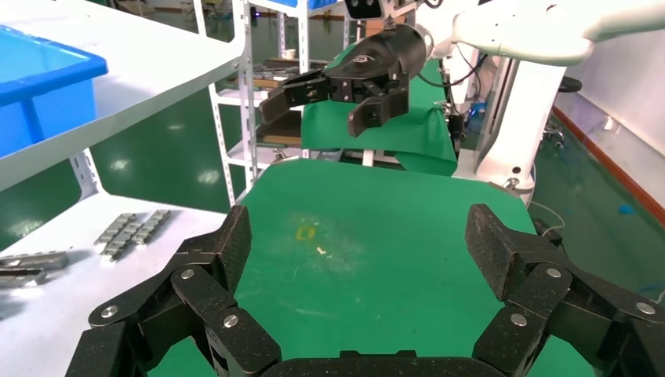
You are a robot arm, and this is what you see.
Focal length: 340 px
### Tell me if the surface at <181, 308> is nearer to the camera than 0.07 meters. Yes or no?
No.

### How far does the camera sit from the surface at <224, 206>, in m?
2.009 meters or so.

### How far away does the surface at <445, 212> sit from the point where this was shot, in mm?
The depth is 717 millimeters.

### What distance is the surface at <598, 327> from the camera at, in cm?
The camera is 9.5 centimeters from the surface at <598, 327>.

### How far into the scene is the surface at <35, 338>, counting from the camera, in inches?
21.8 inches.

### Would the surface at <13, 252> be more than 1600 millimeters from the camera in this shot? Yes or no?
No.

